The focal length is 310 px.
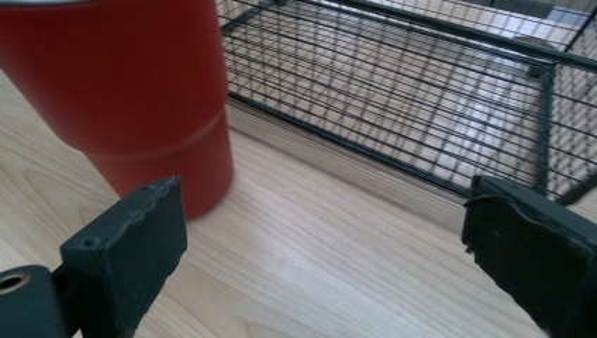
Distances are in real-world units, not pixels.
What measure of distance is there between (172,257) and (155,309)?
9.5cm

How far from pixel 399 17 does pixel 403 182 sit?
0.105 m

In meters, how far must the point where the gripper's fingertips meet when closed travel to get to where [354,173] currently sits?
0.106

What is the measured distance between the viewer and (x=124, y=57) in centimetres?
9.7

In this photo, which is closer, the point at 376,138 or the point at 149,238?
the point at 149,238

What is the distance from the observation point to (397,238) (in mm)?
182

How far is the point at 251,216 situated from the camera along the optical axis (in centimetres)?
19.0

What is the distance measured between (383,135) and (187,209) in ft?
0.495

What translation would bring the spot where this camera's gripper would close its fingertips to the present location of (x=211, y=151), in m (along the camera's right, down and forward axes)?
(-0.053, -0.015, 0.046)

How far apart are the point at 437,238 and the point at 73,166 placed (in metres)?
0.246

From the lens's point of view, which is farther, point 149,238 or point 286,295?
point 286,295

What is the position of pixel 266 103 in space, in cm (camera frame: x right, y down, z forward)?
(-2.6, -5.6, 26.1)

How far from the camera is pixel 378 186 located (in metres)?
0.207

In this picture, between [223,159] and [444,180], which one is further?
[444,180]

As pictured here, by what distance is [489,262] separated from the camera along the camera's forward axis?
79 mm

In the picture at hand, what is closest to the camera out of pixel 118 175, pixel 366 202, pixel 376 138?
pixel 118 175

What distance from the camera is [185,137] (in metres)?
0.133

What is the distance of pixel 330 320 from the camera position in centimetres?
15.3

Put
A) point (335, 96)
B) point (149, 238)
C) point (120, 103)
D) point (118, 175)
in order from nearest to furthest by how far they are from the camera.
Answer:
point (149, 238)
point (120, 103)
point (118, 175)
point (335, 96)

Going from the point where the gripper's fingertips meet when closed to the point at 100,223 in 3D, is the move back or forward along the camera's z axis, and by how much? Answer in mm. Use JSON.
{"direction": "back", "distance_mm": 49}

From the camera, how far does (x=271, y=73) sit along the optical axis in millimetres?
288

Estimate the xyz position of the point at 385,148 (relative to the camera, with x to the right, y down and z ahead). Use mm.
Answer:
(65, -15, 228)

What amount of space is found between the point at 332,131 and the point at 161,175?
0.444 feet

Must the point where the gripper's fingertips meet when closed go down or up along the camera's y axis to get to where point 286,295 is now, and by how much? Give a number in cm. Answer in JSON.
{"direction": "down", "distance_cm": 6.0}

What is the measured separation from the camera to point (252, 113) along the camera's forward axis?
0.253 m

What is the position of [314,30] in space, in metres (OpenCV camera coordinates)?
(0.019, -0.159, 0.351)

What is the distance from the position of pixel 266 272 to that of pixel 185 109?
0.096 m
